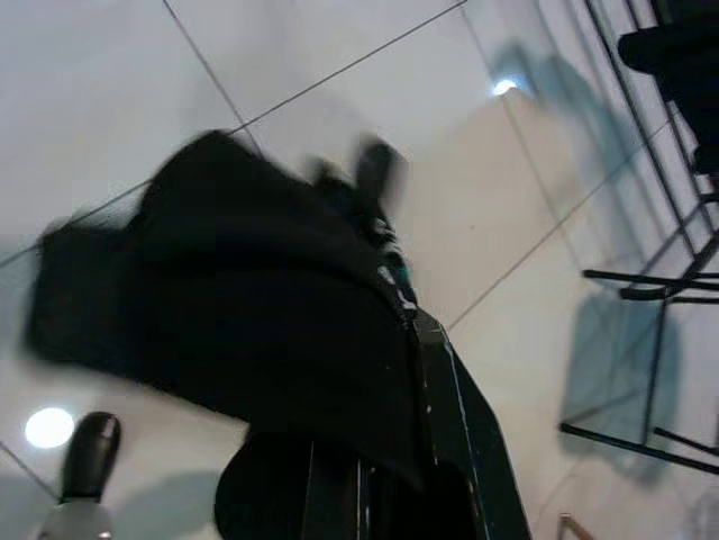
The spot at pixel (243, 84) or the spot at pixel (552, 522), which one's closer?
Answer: The spot at pixel (243, 84).
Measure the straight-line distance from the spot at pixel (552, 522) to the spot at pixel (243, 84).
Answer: 115cm.
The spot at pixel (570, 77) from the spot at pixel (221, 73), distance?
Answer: 80cm.
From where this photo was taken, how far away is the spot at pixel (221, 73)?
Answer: 71cm.
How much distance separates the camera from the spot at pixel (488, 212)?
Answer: 96cm.
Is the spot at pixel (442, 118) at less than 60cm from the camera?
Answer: No.
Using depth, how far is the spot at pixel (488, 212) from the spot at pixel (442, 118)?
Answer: 22cm.
